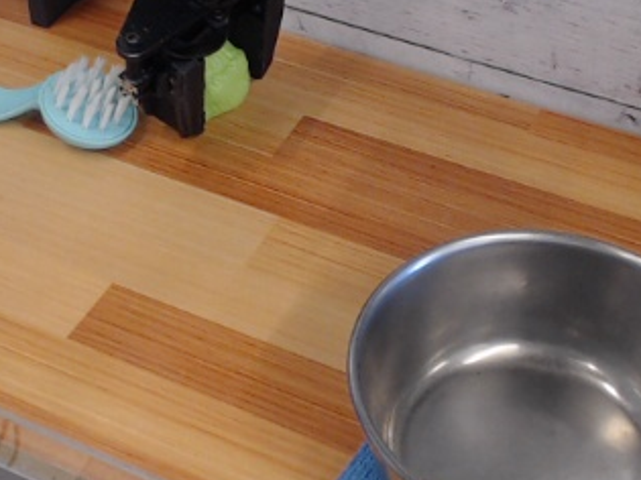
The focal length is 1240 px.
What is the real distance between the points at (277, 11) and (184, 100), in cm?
6.3
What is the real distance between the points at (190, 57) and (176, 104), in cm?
2.2
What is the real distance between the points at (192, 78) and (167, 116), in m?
0.037
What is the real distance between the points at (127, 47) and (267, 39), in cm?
8.8
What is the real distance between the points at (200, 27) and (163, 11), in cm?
2.5
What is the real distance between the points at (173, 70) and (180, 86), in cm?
0.9
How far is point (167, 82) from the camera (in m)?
0.480
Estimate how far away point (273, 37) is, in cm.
53.2
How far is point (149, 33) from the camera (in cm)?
46.1
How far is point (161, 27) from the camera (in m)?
0.463
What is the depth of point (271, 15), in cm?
51.6
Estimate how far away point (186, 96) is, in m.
0.487
